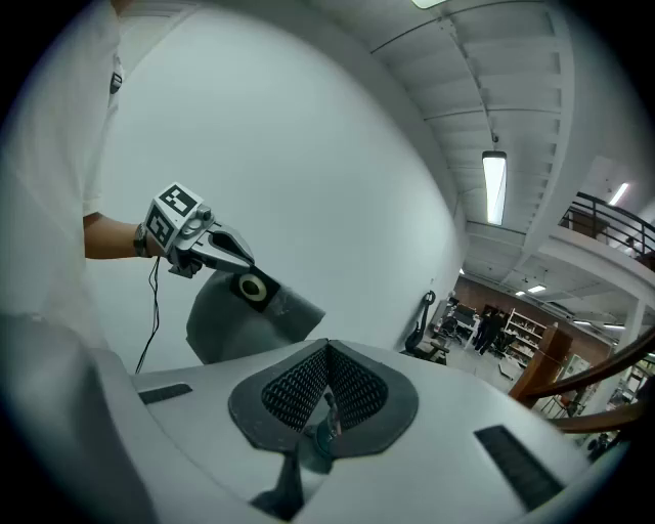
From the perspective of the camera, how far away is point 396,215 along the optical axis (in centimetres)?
102.7

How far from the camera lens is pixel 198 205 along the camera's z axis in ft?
0.661

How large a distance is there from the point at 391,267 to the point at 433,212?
0.782m

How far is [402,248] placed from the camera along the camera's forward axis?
119.3cm

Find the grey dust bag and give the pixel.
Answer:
(242, 324)

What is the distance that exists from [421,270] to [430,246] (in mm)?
285

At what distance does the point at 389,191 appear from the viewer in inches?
36.20

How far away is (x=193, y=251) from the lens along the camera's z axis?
18.7 cm

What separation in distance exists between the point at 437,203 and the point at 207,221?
1815 millimetres

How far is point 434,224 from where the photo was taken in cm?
141.1

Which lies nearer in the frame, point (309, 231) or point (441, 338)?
point (309, 231)

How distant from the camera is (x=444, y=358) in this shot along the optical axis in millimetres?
1414

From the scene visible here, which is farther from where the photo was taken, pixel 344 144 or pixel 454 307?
pixel 454 307

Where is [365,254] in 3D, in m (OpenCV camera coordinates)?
(0.234, -0.057, 0.976)

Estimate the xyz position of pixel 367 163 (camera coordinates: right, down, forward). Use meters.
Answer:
(0.216, -0.565, 0.768)

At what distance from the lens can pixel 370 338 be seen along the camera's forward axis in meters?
1.388

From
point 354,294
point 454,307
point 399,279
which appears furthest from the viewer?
point 454,307

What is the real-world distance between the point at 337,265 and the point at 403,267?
29.27 inches
